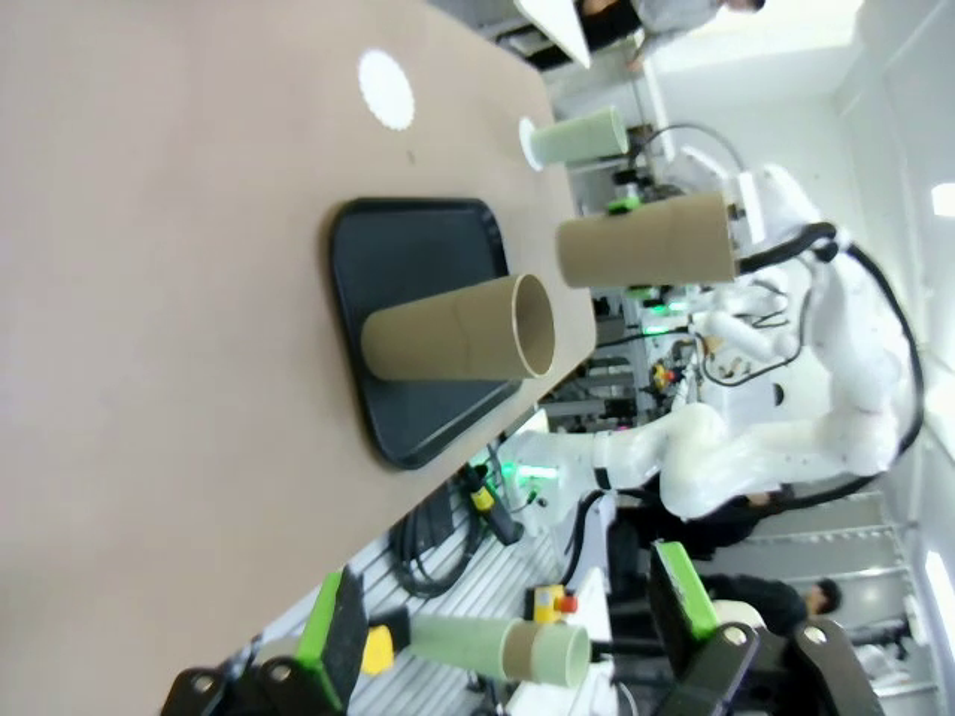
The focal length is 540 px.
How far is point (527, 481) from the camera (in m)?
1.006
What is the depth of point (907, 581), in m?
2.740
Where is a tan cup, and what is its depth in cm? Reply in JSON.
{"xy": [485, 331], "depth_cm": 40.6}
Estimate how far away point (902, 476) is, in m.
3.313
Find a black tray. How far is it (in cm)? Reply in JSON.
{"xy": [399, 249], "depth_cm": 54.4}
